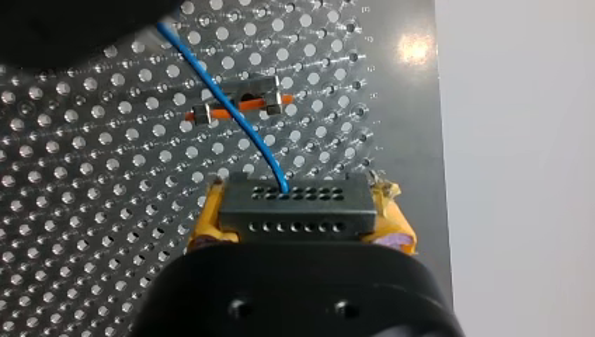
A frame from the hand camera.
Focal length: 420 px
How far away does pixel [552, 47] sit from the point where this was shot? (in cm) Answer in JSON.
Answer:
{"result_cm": 37.4}
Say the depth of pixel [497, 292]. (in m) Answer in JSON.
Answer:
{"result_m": 0.436}
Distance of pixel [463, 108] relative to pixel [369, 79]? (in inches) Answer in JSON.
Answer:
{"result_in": 3.9}
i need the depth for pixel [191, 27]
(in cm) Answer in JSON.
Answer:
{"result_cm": 32.4}
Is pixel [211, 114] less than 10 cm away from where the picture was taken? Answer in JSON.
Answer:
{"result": false}
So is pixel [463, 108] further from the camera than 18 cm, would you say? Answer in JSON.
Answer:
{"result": true}
